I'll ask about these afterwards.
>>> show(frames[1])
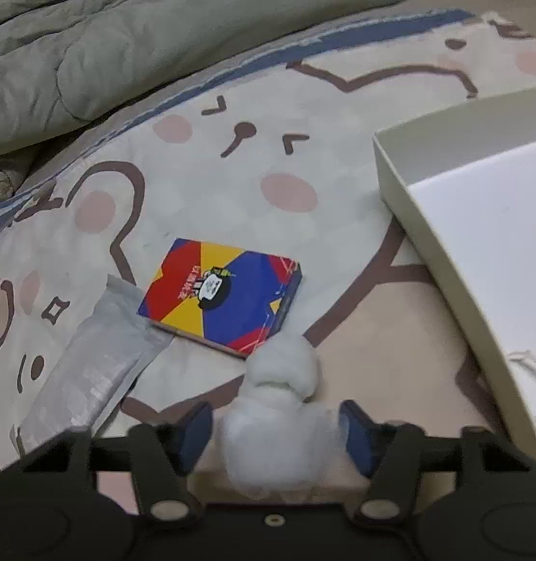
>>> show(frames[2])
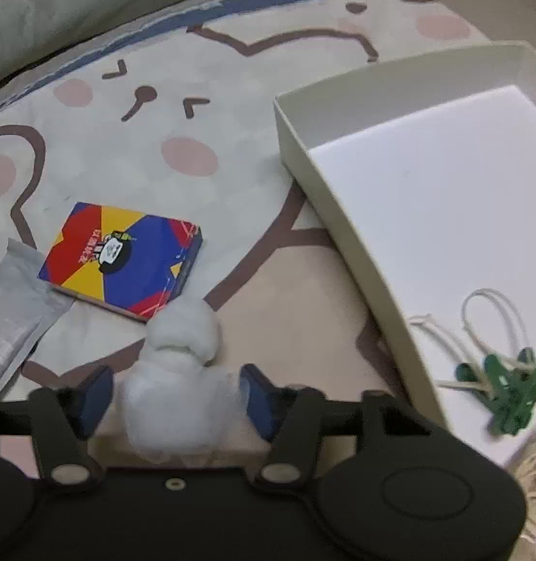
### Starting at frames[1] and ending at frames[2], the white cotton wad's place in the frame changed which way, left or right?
left

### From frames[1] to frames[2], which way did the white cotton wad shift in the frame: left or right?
left

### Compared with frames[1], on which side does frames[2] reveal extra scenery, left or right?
right

